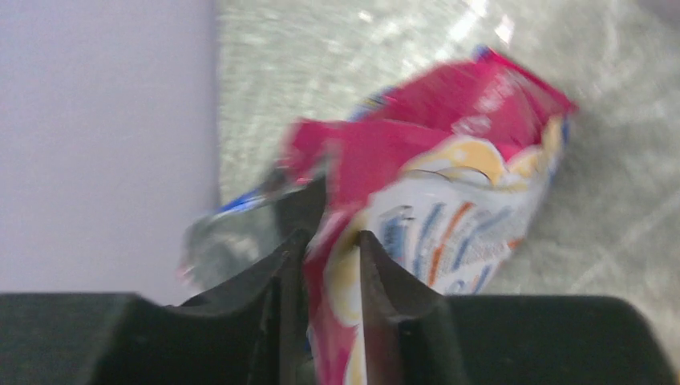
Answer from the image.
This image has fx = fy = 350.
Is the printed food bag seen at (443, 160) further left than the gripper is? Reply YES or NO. NO.
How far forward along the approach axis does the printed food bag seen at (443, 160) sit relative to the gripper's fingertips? 5.1cm.
